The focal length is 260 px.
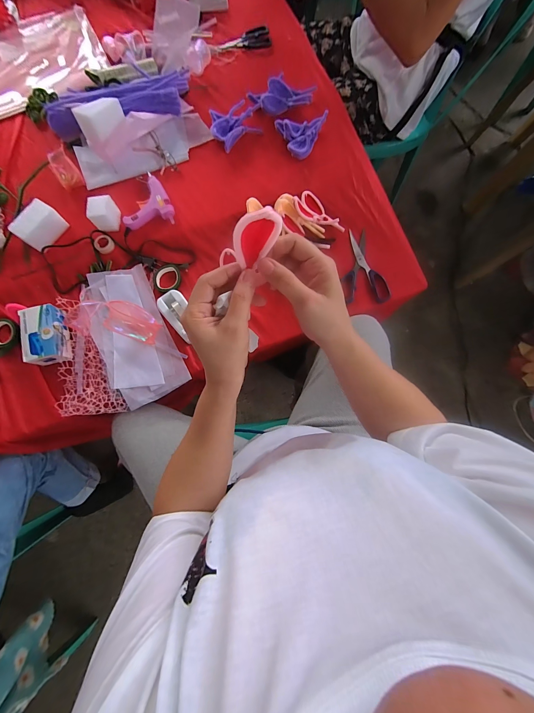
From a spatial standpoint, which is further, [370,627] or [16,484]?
[16,484]

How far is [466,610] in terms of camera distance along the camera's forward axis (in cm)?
14.0

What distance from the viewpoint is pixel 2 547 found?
52.7cm

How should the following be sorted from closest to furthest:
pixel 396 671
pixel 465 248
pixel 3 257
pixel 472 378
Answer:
pixel 396 671 < pixel 3 257 < pixel 472 378 < pixel 465 248

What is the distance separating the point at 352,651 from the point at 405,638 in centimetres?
2.8

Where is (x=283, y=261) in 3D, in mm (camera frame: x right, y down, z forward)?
(20, -111, 311)

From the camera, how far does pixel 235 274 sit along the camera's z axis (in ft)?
0.90

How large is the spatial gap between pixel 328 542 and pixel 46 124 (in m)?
1.00

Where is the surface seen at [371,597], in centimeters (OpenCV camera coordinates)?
(6.3, 14.4, 15.9)

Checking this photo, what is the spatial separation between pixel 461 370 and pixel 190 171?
116.6cm

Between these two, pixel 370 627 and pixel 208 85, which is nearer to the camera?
pixel 370 627

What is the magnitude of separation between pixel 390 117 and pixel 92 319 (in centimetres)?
90.4

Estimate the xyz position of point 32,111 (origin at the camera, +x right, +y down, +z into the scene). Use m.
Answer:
(-0.554, -0.578, 0.626)

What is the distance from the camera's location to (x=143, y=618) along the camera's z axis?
19.0 cm

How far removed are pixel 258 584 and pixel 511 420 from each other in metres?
1.18

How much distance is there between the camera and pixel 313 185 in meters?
0.61

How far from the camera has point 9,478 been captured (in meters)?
0.55

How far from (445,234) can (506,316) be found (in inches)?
17.21

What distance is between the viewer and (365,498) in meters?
0.22

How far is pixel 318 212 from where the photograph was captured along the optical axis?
599mm

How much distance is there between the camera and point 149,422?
0.53m

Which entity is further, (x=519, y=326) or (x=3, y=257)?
(x=519, y=326)

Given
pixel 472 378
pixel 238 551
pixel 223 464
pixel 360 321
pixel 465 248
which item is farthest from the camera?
pixel 465 248
